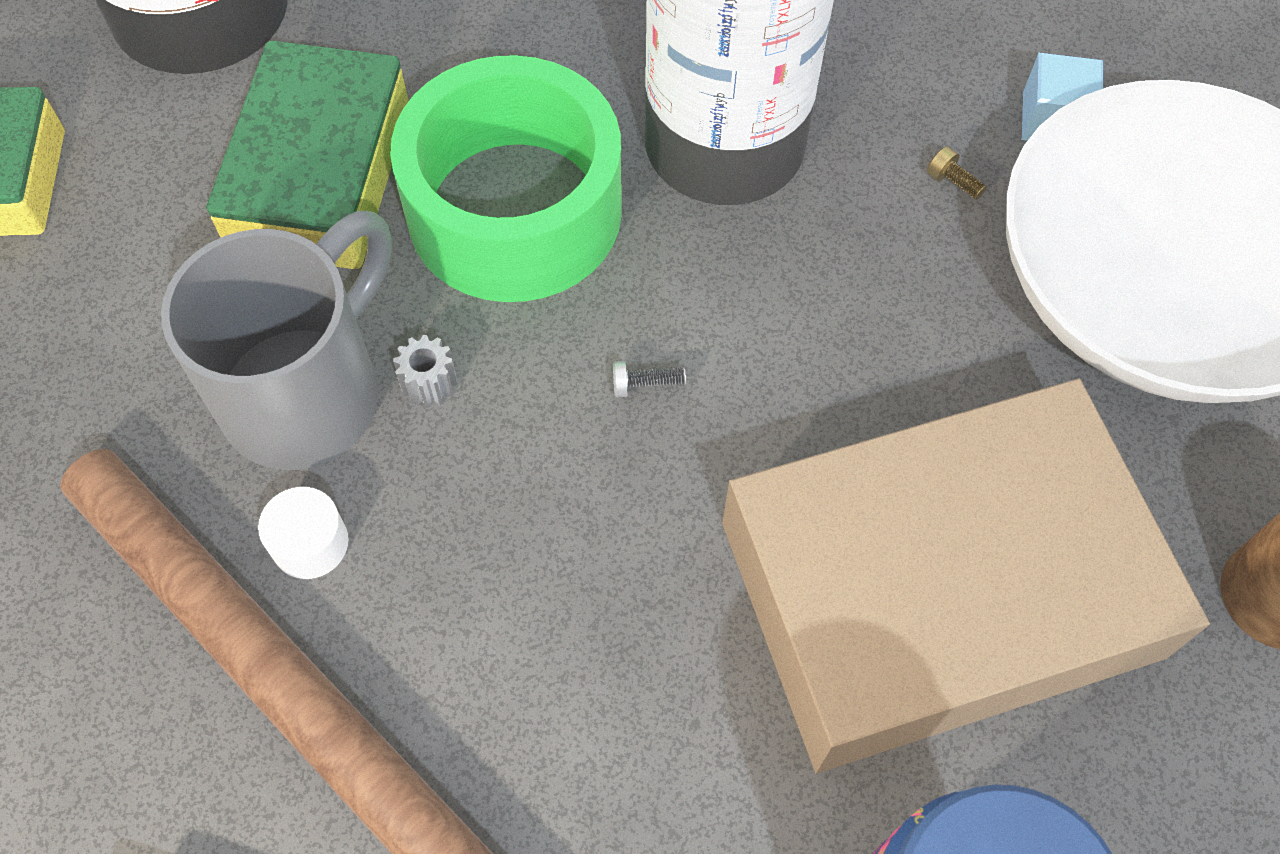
Estimate the true distance between the bowl at x=1157, y=237 and the mug at x=270, y=325. Answer in a sentence.
Answer: From the bowl at x=1157, y=237 to the mug at x=270, y=325 it is 393 millimetres.
In this picture, how far from the camera is the bowl at x=1157, y=237? Answer in a sentence.
Answer: Along the camera's viewing axis, the bowl at x=1157, y=237 is 595 millimetres out.
Please compare the point at x=1102, y=92 and the point at x=973, y=473 and say which is nearer to the camera. Answer in a sentence.
Answer: Comparing the point at x=1102, y=92 and the point at x=973, y=473, the smaller distance from the camera belongs to the point at x=973, y=473.
